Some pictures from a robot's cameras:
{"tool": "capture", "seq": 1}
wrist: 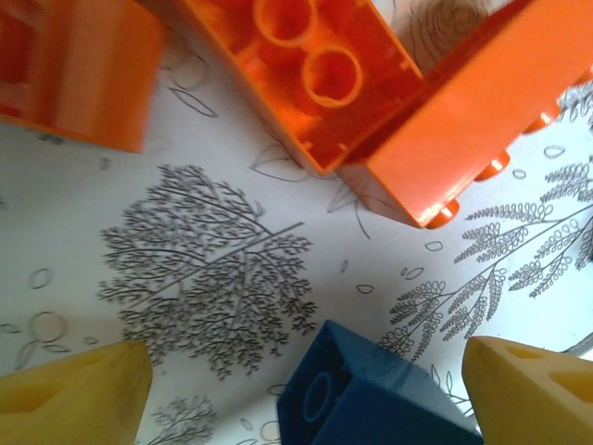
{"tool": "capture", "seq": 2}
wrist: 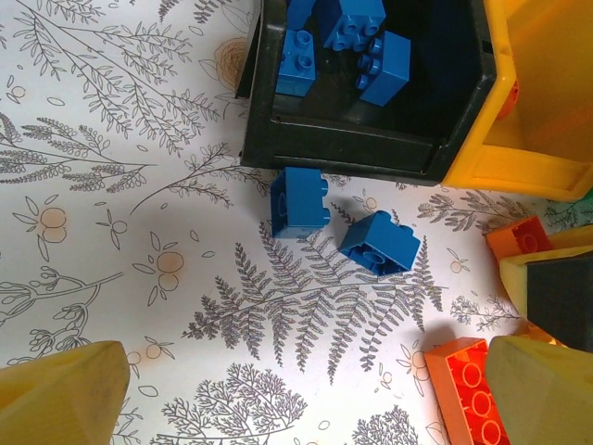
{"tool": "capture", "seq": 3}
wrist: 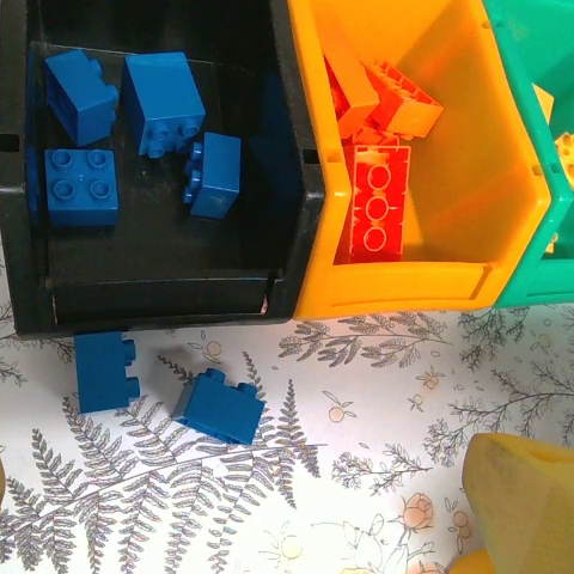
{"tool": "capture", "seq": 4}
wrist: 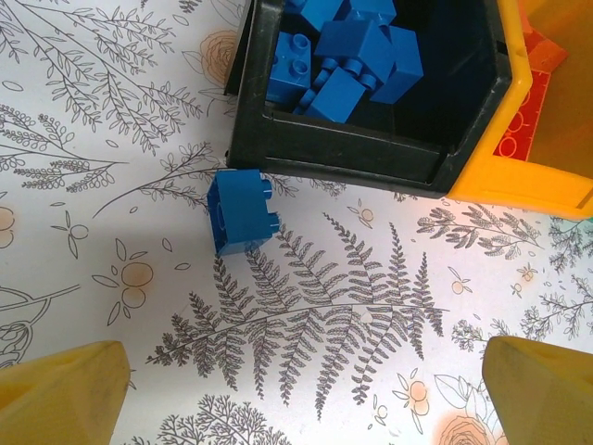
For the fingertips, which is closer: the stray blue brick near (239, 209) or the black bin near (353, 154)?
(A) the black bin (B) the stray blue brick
(B)
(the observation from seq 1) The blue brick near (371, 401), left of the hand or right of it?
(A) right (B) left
(A)
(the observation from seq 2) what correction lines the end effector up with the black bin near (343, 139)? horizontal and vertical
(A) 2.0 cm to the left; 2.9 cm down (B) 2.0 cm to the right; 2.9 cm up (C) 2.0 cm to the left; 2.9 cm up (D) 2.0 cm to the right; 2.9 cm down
(B)
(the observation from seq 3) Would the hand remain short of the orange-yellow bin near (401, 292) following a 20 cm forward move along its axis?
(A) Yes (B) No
(B)
